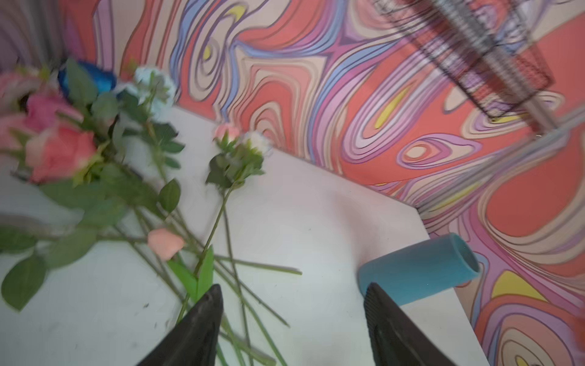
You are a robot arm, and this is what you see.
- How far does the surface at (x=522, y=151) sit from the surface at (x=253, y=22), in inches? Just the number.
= 34.4
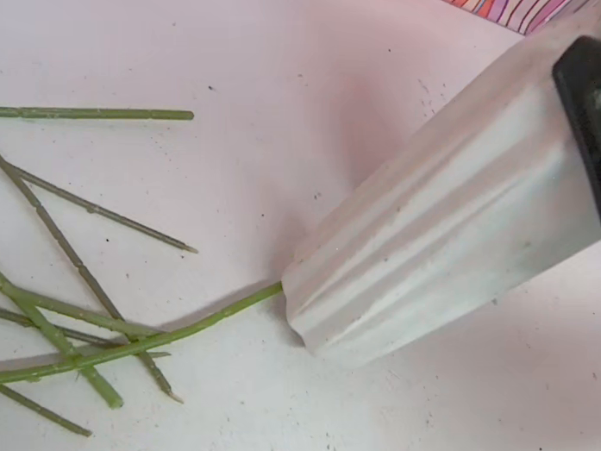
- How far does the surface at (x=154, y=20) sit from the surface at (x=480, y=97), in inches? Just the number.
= 11.2
